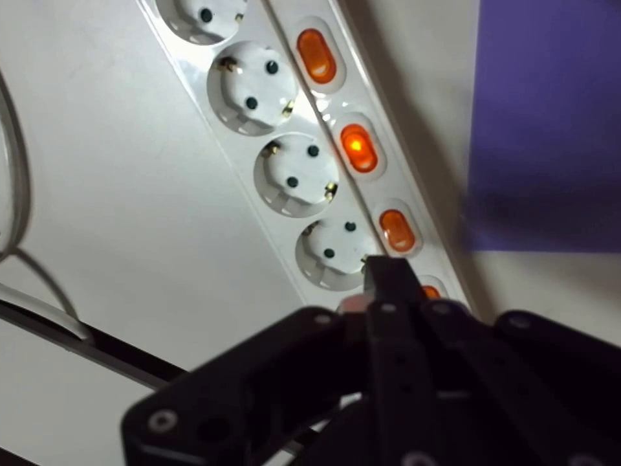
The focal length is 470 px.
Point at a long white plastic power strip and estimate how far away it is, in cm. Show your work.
Location: (325, 202)
Opposite edges: (241, 186), (383, 108)
Apparent span = sqrt((383 - 241)**2 + (186 - 108)**2) = 162 px
True span ~ 7.2 cm
Depth = focal length * true span / apparent span = 470 * 7.2 / 162 = 20.9 cm
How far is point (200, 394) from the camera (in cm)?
9.3
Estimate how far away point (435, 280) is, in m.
0.231
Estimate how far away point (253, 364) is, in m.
0.102
